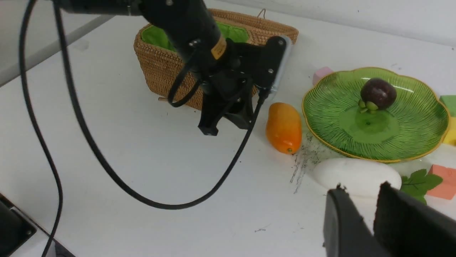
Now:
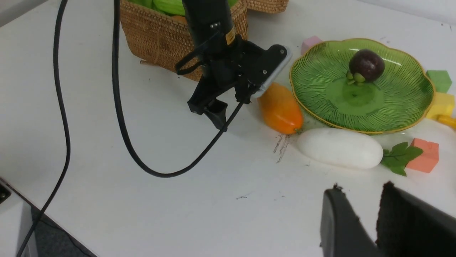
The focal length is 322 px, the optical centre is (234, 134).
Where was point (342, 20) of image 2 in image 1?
[352, 50]
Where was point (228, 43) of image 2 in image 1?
moved
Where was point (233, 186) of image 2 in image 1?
[251, 218]
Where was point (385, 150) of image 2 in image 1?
[403, 177]
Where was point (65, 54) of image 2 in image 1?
[87, 93]
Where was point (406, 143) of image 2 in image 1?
[424, 170]
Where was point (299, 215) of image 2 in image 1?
[320, 247]
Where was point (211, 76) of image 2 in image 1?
moved
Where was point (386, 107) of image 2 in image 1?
[401, 134]
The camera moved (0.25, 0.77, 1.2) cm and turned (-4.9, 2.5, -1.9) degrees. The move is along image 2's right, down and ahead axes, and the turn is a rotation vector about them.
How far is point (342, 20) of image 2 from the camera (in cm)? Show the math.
Match in image 1: (352, 50)
Lens distortion: small
Corrected for the turn = (352, 50) rotated by (4.9, -2.5, 1.9) degrees = (342, 25)
Parallax in y = 25 - 20 = 5 px, too small to triangulate
Depth ≈ 78.1 cm
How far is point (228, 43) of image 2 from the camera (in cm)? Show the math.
Match in image 1: it moved, so can't triangulate
Depth ≈ 41.1 cm
